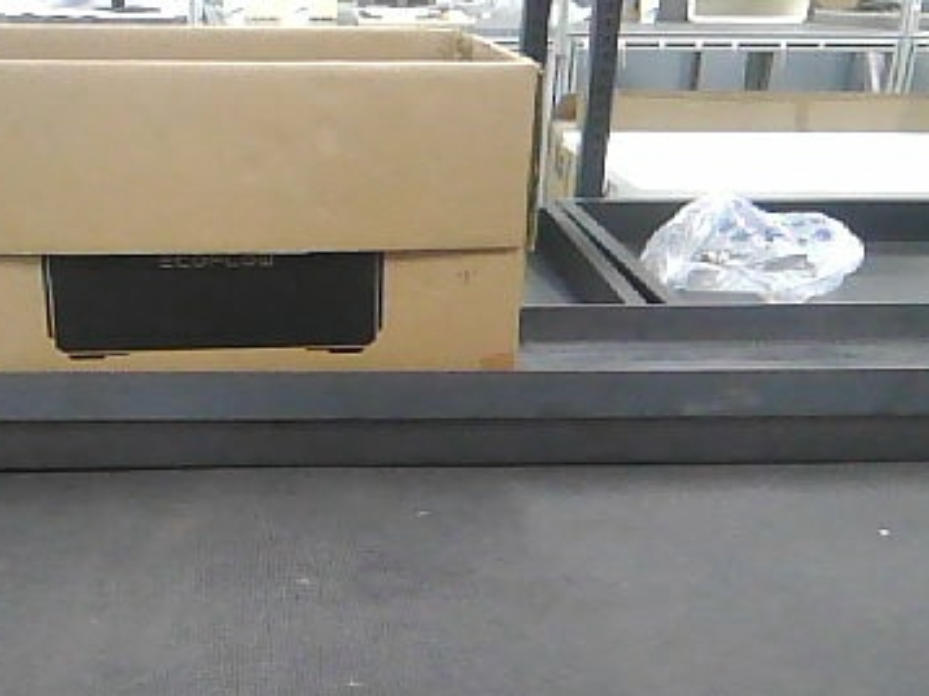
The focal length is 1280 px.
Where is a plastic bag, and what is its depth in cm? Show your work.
Position in the image: (720, 245)
Edges: (652, 237), (861, 262)
Apparent span = sqrt((861 - 652)**2 + (262 - 237)**2) = 210 px
Actual span ~ 25.8 cm
Depth = focal length * actual span / apparent span = 1280 * 25.8 / 210 = 157.3 cm
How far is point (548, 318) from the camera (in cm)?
121.2
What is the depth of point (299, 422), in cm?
92.3
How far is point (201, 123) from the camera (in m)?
0.853
